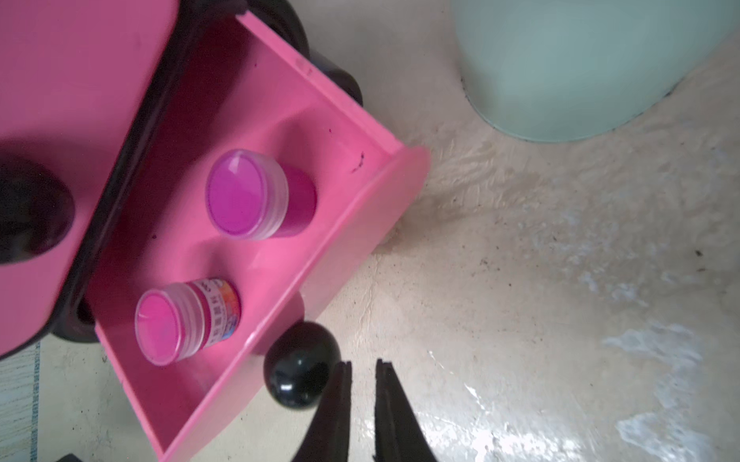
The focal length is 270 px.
Prompt: camera to the surface at (316,352) distance pls
Response: 98 millimeters

Prompt: depth from camera for the surface at (475,38)
Response: 107 millimeters

Prompt: Which of these is closer to the viewer: the surface at (311,144) or the surface at (59,10)?
Response: The surface at (59,10)

Prompt: farther from camera: the surface at (439,85) or the surface at (582,384)?
Response: The surface at (439,85)

Prompt: Would the surface at (157,439) be more than 200 millimeters from the camera in this shot?
Response: No

Prompt: Let me check the distance from the surface at (439,85) to the surface at (475,38).
Response: 73 millimeters

